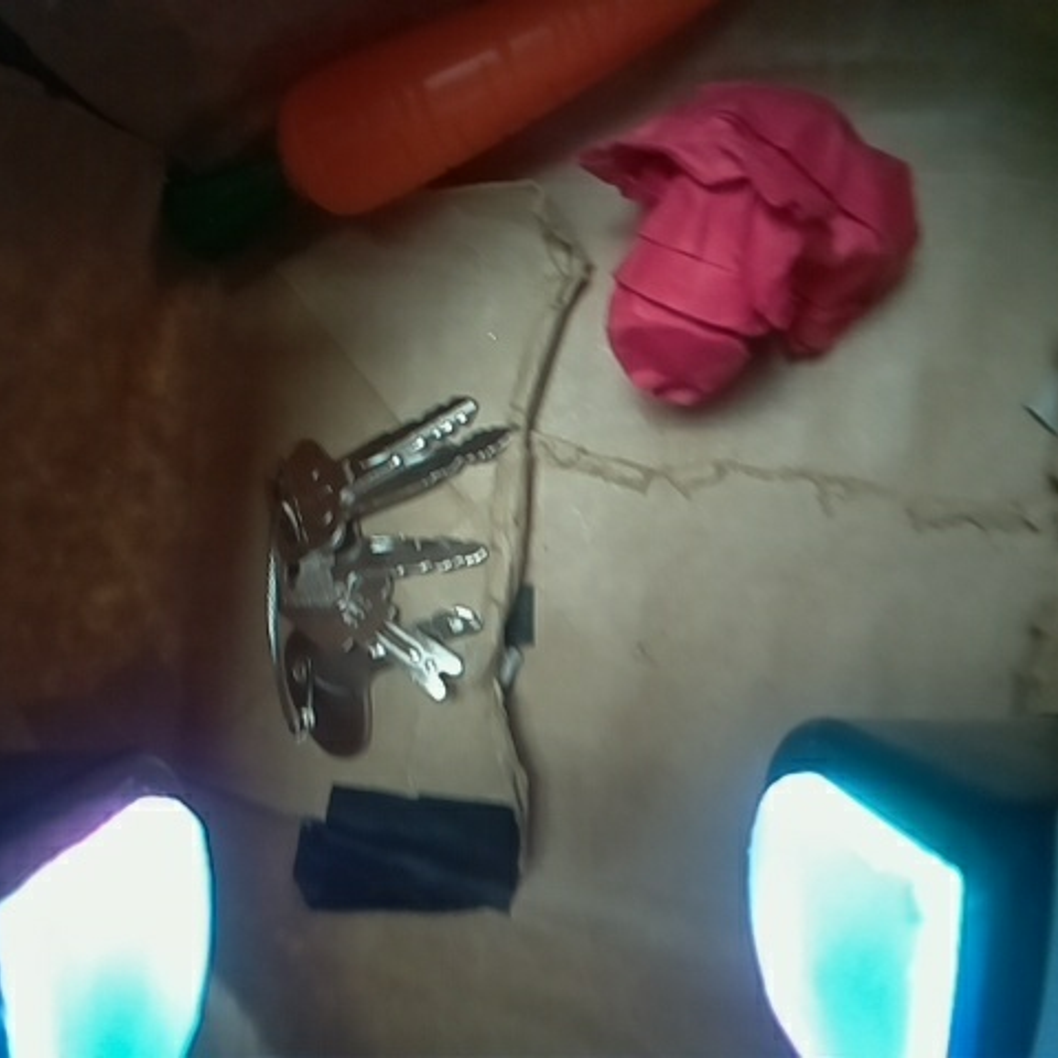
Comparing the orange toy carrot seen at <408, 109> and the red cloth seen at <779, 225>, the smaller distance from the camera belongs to the red cloth.
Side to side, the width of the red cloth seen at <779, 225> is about 5.4 cm.
